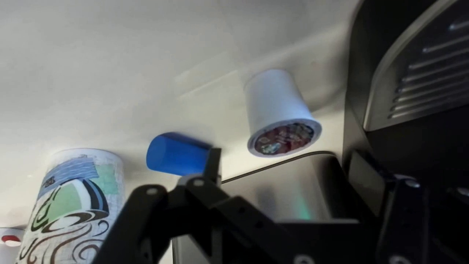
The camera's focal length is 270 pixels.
What width must the gripper clear to close on the white tapered container?
Answer: About 3.8 cm
depth from camera for the white tapered container
Answer: About 16.2 cm
I need the length of the white tapered container.
Answer: About 6.0 cm
